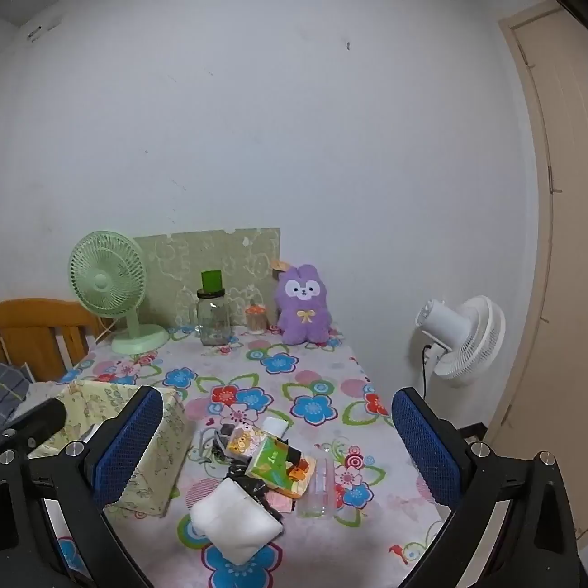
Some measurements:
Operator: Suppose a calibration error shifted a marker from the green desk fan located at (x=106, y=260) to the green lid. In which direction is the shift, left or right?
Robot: right
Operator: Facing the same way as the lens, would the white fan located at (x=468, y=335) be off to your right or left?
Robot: right
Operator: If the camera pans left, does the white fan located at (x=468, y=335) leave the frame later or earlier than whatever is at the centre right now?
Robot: earlier
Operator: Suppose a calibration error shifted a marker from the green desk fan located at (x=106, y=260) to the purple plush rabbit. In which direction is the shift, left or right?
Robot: right
